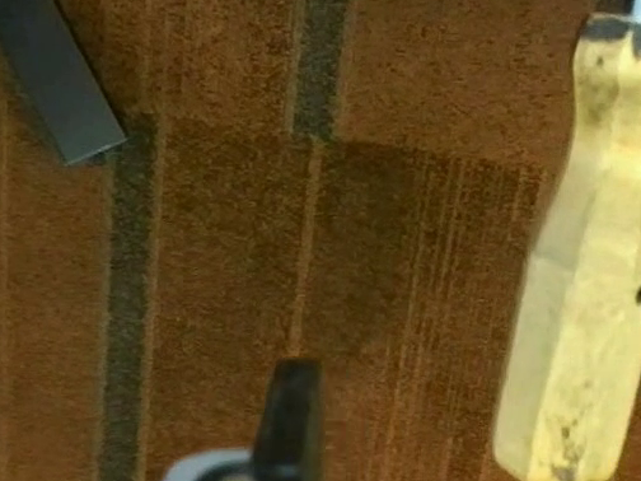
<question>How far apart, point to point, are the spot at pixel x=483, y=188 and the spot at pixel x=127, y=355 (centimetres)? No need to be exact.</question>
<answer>The distance is about 46cm.</answer>
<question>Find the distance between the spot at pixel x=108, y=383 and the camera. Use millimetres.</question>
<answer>That's 1120mm.</answer>
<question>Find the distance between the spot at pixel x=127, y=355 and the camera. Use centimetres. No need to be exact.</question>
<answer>Looks like 111cm.</answer>
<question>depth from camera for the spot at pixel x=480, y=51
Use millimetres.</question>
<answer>978mm, roughly.</answer>
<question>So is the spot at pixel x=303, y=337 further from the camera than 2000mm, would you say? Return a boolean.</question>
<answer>False</answer>
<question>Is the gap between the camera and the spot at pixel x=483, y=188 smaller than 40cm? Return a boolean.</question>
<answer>False</answer>
